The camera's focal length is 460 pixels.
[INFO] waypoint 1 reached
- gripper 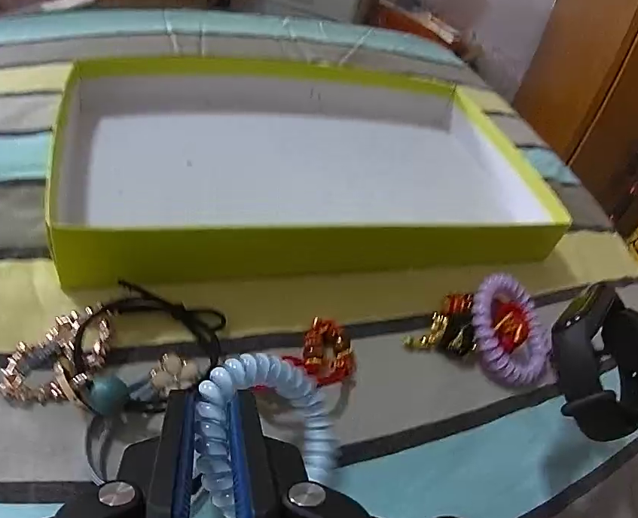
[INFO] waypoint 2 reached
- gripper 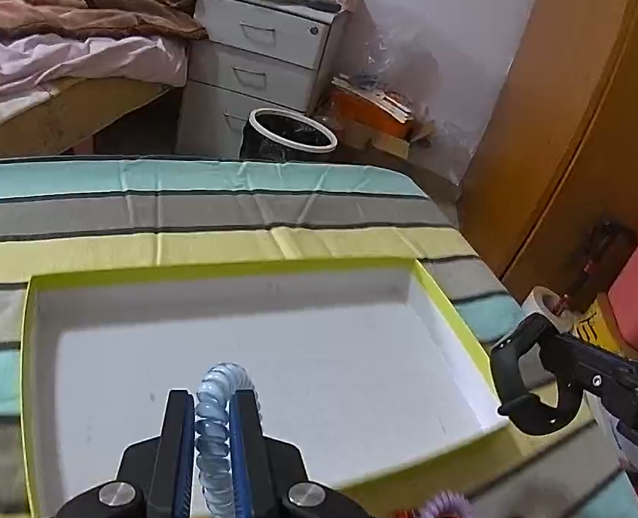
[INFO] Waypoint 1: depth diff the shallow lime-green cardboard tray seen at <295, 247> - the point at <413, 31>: -1209mm
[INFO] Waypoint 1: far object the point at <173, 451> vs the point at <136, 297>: the point at <136, 297>
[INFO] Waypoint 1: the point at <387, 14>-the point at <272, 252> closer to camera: the point at <272, 252>
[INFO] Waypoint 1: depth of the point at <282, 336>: 183mm
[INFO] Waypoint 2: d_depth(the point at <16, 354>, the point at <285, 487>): 141mm
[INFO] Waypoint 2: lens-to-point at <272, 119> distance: 1271mm
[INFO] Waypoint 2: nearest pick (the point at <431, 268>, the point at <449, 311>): the point at <449, 311>
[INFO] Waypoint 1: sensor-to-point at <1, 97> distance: 244mm
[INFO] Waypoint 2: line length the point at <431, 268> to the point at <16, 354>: 347mm
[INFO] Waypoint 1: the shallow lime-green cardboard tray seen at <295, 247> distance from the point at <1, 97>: 232mm
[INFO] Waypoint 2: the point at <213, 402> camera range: 113mm
